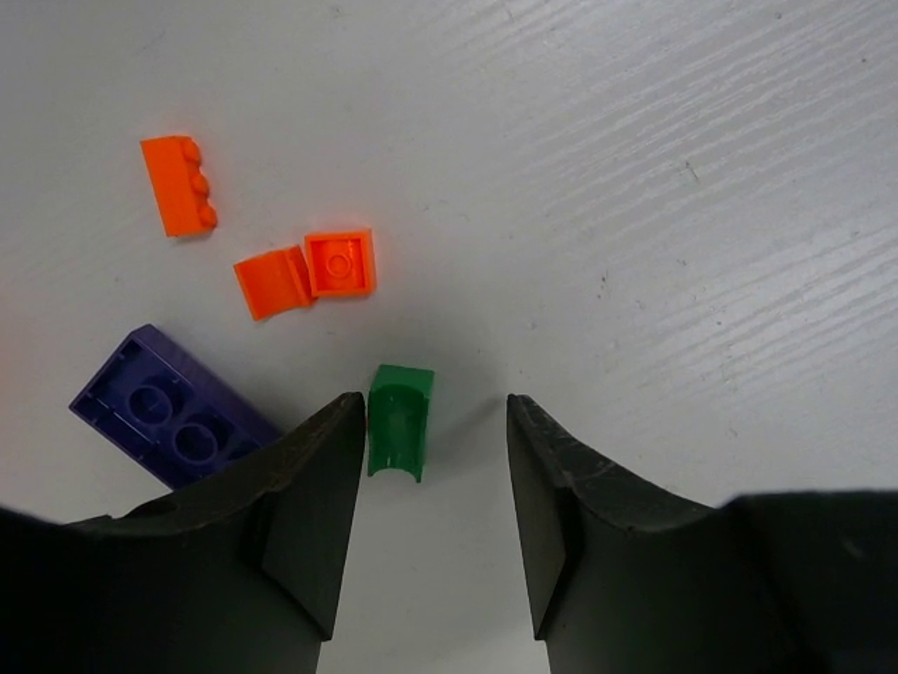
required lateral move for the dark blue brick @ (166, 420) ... Left.
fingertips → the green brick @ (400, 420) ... 1.0 cm.
